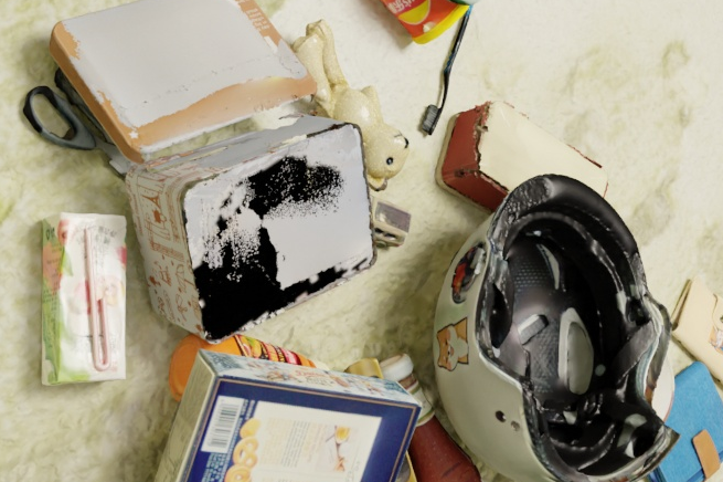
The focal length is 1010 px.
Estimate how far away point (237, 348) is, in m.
0.768
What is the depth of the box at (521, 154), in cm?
98.8
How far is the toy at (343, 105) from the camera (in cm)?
88.8
